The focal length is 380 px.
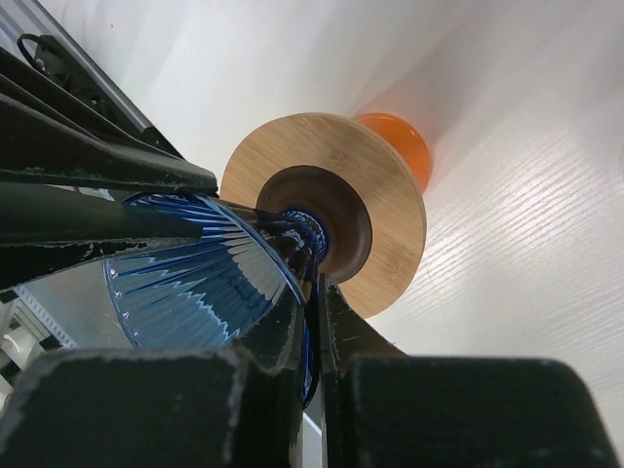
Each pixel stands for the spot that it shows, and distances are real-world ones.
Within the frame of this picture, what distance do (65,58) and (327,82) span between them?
0.31 m

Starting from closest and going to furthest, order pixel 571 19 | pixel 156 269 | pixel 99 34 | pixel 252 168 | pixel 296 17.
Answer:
pixel 156 269 < pixel 252 168 < pixel 571 19 < pixel 296 17 < pixel 99 34

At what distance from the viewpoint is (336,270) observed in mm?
201

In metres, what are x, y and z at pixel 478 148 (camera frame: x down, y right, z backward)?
(-0.066, 0.122, -0.287)

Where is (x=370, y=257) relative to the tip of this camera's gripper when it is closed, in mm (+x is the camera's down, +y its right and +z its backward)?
(-6, 30, -50)

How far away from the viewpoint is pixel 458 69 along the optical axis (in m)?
0.27

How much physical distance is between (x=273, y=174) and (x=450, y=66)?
0.540ft

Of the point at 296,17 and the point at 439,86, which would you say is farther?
the point at 296,17

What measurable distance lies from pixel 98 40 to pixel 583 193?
1.562 ft

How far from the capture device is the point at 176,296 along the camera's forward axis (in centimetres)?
16.8

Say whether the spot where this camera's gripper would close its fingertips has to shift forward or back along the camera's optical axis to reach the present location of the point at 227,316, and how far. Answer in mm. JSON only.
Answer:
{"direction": "forward", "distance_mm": 25}

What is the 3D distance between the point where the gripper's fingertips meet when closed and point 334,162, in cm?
6.8

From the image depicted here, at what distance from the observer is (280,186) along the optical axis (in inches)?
7.96

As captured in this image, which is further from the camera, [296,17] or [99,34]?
[99,34]

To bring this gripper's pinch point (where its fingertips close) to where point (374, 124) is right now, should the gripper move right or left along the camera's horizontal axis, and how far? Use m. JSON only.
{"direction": "right", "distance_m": 0.046}

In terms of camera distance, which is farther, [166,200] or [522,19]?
[522,19]

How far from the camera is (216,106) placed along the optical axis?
37.0 cm

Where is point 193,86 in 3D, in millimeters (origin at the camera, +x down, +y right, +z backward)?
(-148, -121, -372)

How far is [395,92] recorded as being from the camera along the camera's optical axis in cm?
29.7

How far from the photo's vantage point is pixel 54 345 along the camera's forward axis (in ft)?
2.29

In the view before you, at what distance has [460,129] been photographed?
287 millimetres

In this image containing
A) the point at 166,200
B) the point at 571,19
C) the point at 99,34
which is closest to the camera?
the point at 166,200

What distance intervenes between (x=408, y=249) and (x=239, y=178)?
0.331ft

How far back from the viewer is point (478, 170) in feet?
0.96

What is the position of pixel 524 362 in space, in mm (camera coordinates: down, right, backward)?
(11, 18, -33)

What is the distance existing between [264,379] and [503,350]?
355 millimetres

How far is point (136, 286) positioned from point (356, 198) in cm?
10.8
